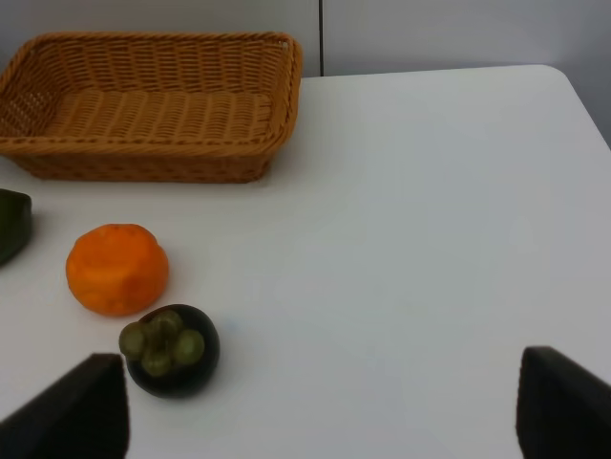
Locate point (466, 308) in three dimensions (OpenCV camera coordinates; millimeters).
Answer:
(125, 57, 443)

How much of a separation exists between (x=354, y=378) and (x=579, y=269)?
206 millimetres

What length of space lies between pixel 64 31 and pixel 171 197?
11.42 inches

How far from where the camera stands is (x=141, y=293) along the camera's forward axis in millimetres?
438

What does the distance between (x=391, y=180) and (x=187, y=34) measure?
271 mm

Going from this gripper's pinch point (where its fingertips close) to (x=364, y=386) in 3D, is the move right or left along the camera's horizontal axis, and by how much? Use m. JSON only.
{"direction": "right", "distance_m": 0.038}

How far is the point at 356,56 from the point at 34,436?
0.660 metres

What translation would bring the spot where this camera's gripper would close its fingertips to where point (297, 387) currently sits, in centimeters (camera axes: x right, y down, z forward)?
(-0.9, 7.8, 28.5)

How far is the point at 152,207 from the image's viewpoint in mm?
538

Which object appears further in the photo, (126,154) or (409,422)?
(126,154)

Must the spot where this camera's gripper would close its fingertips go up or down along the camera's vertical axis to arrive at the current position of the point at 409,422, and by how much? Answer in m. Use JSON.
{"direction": "down", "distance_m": 0.094}

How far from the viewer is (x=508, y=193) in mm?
526

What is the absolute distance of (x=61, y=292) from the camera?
474mm

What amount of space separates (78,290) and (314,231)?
197mm

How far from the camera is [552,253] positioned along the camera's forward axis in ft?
1.558

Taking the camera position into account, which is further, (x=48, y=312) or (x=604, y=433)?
(x=48, y=312)

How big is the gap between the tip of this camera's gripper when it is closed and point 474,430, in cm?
29.6

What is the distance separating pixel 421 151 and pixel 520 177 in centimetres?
9.6

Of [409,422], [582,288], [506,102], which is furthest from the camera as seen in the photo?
[506,102]

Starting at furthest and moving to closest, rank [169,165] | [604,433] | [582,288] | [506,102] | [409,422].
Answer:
1. [506,102]
2. [169,165]
3. [582,288]
4. [409,422]
5. [604,433]

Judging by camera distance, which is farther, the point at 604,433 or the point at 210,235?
the point at 210,235

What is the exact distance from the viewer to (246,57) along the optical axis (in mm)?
630

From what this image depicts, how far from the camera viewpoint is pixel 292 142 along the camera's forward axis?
594mm

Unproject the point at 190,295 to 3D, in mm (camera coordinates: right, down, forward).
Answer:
(-92, 50, 466)

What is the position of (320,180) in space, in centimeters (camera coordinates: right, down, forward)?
(1.6, -5.1, 55.3)

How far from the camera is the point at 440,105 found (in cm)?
62.3

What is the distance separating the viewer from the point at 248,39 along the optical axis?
2.017ft
